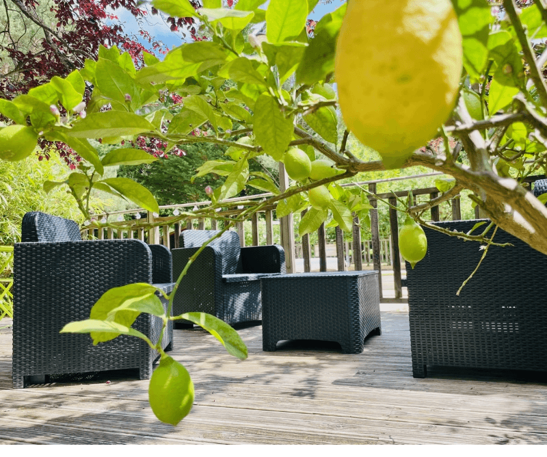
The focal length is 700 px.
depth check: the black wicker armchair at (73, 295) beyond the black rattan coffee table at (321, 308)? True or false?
false

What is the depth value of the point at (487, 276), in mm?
3115 millimetres

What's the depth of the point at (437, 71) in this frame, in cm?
139.9 centimetres

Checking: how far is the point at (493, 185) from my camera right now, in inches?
60.3 inches

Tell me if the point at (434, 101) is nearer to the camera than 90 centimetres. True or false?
false

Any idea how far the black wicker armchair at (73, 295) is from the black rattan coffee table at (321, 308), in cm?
133.7 centimetres

